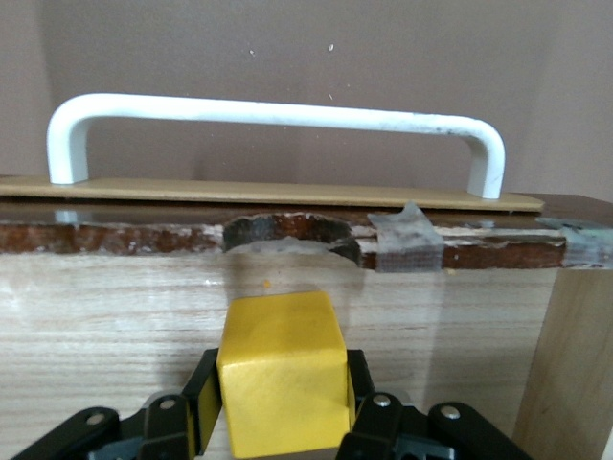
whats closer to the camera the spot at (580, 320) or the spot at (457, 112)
That's the spot at (580, 320).

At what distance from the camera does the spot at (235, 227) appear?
Looks like 4.3 inches.

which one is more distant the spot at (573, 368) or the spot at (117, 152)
The more distant is the spot at (117, 152).

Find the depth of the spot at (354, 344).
The spot at (354, 344) sits about 7.6 inches away.

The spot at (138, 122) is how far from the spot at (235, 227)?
I get 7.7 inches.

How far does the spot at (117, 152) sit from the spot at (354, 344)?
It's about 8.3 inches.

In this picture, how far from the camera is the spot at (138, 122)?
10.2 inches from the camera.

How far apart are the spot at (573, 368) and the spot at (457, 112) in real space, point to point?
Just about 7.5 inches.

